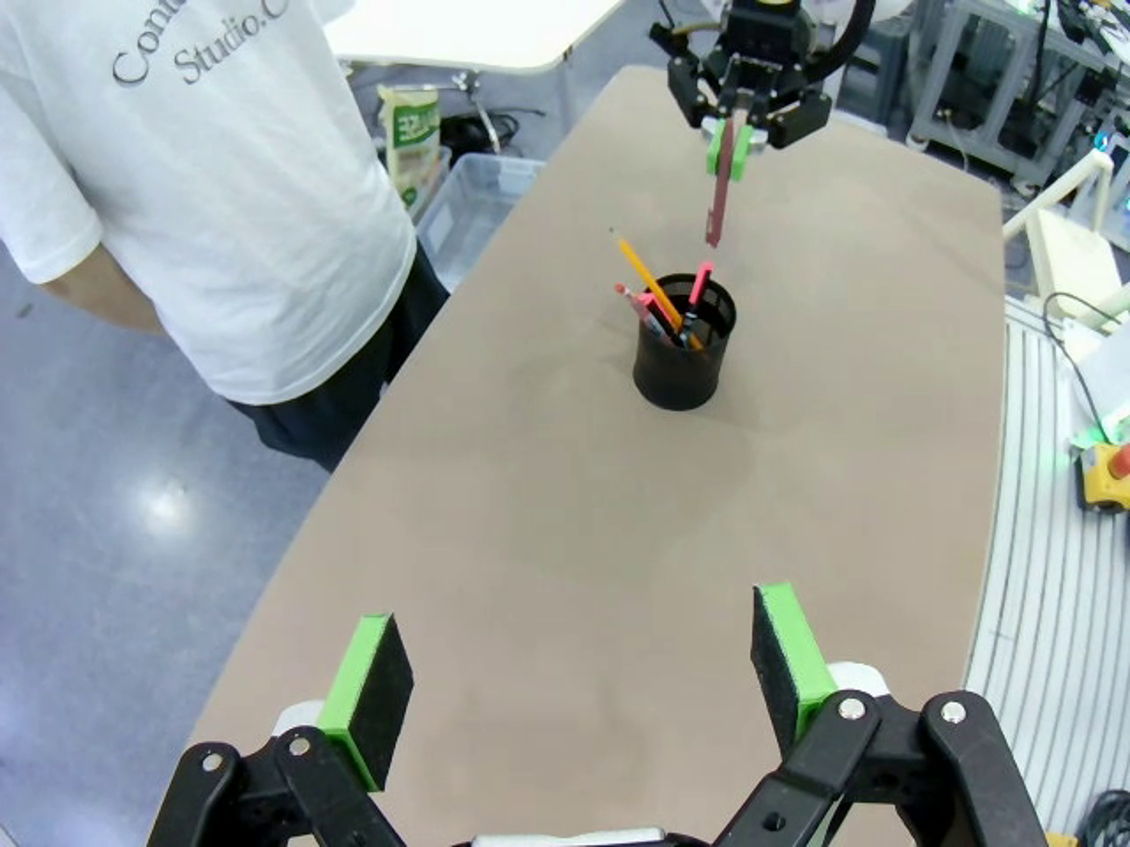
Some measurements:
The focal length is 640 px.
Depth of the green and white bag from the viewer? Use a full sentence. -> The z-distance from the camera to the green and white bag is 1.712 m.
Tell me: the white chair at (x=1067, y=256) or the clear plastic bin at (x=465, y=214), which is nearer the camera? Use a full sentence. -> When the white chair at (x=1067, y=256) and the clear plastic bin at (x=465, y=214) are compared by distance to the camera, the closer is the white chair.
